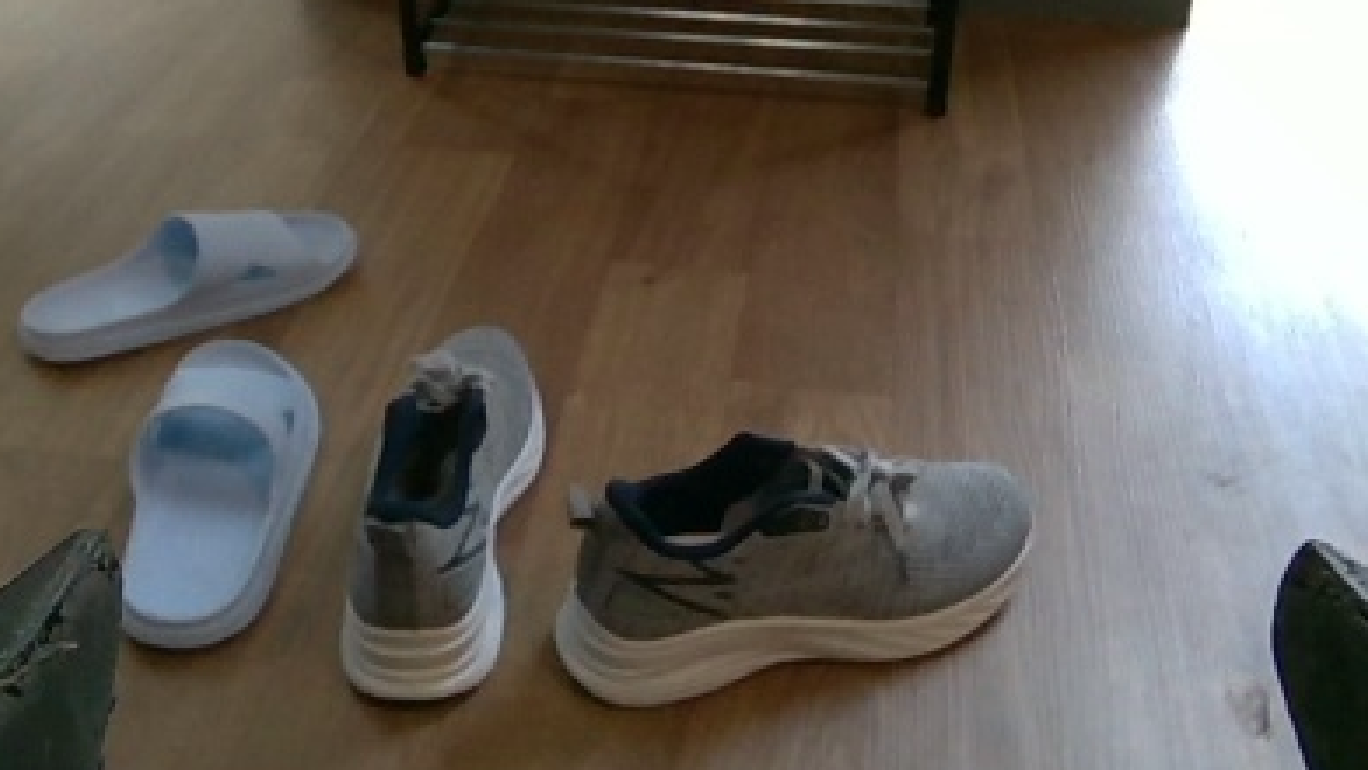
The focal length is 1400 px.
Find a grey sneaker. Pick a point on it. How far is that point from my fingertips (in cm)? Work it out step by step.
Where the fingertips would meet: pixel (694, 578), depth ≈ 10.0 cm
Grey sneaker: pixel (767, 554), depth ≈ 71.0 cm
Forward = object depth - fingertip depth = 71.0 - 10.0 = 61.0 cm
Right of the fingertips ≈ 8.5 cm
Down from the fingertips ≈ 12.5 cm
Total distance = √(forward² + right² + down²) = √(61.0² + 8.5² + 12.5²) = 62.8 cm
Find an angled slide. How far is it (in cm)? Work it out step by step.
Location: (208, 267)
Edge pixels: (22, 317), (353, 228)
Size in pixels = √((353 - 22)² + (317 - 228)²) = 343 px
True size ≈ 23.6 cm
Depth = focal length × true size / size in pixels = 1400 × 23.6 / 343 = 96.3 cm
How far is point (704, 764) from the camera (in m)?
0.689
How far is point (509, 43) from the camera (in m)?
1.399
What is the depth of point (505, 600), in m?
0.777
